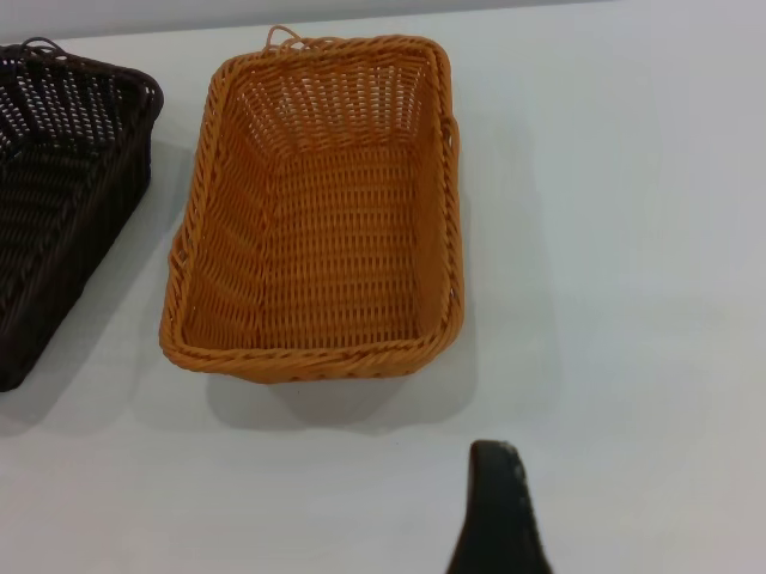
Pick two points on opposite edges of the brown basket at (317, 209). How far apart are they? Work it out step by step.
Real size ≈ 19.4 cm
Edge pixels: (189, 198), (460, 219)
Size in pixels = √((460 - 189)² + (219 - 198)²) = 272 px
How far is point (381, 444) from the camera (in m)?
0.49
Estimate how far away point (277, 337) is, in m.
0.54
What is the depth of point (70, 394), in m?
0.54
